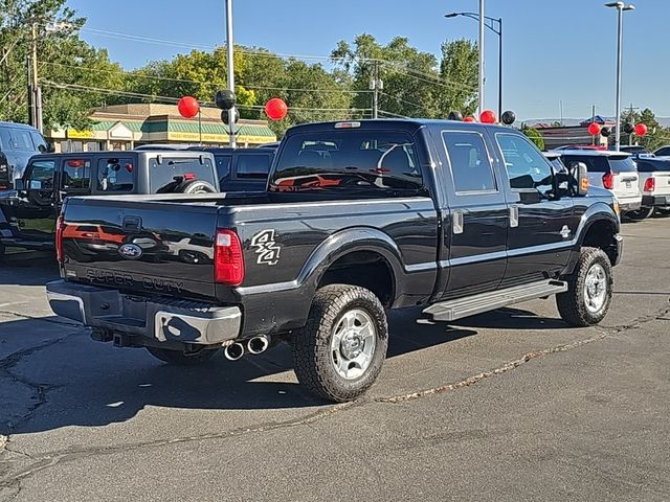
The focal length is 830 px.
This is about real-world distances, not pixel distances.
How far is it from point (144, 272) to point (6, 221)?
7.93m

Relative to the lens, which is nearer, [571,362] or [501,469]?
[501,469]

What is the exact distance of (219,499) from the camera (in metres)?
4.30

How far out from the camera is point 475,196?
689 centimetres

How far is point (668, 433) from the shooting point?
5.28 metres

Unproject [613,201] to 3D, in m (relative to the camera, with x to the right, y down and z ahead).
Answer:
(2.97, -0.53, 8.89)

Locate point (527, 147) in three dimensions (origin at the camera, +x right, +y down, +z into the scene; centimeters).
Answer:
(181, -97, 784)

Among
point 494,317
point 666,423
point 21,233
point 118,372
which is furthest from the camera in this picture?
point 21,233

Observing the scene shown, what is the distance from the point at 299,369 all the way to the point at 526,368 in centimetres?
213

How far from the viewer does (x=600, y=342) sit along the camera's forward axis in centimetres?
780

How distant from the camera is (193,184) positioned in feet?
38.4

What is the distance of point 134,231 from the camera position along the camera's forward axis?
18.3 feet

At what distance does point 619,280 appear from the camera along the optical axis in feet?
37.8

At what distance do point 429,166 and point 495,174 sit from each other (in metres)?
0.90

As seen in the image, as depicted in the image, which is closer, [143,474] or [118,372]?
[143,474]

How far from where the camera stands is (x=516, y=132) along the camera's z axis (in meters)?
7.74

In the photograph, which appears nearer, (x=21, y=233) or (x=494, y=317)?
(x=494, y=317)

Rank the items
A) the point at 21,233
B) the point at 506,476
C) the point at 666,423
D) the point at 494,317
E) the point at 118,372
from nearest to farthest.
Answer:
the point at 506,476 → the point at 666,423 → the point at 118,372 → the point at 494,317 → the point at 21,233

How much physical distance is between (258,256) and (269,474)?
1.34 meters

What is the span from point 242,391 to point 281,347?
1.39 meters

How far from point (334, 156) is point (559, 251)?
2409mm

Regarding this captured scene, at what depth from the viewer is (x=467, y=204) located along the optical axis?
267 inches

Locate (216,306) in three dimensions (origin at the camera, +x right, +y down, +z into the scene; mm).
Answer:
(-741, 349, 5203)
